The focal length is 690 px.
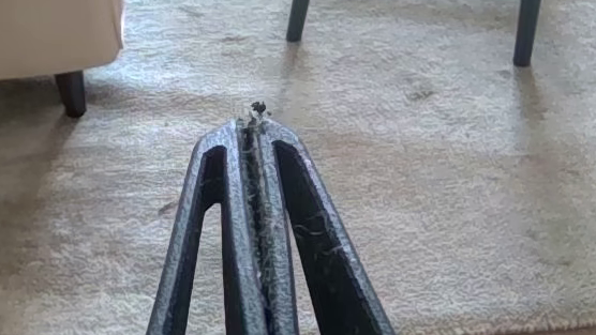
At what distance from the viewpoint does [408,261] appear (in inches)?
35.34

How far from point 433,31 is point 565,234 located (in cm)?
43.4

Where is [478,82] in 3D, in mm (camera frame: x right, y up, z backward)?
(273, 130, -1128)

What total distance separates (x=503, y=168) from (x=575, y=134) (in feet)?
0.435

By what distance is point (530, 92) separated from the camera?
44.08 inches

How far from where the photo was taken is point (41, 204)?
93.1 centimetres

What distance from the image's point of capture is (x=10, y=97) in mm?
1070

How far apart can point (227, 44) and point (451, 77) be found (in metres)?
0.368

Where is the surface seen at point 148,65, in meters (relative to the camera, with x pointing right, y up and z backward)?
(-0.252, 0.169, -1.135)

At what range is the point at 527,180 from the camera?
998 mm

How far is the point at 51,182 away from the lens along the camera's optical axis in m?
0.958

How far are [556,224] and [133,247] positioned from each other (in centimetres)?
55.0

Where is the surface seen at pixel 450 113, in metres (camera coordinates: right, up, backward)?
(0.222, 0.079, -1.082)

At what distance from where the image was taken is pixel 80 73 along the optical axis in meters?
1.015

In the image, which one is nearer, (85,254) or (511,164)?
(85,254)

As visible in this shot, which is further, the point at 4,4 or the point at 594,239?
the point at 594,239

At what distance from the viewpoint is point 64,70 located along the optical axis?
91.6 cm

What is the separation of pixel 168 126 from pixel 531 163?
1.710 feet

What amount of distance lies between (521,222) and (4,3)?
0.719 meters

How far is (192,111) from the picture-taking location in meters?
1.068

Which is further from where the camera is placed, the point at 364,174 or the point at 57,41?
the point at 364,174
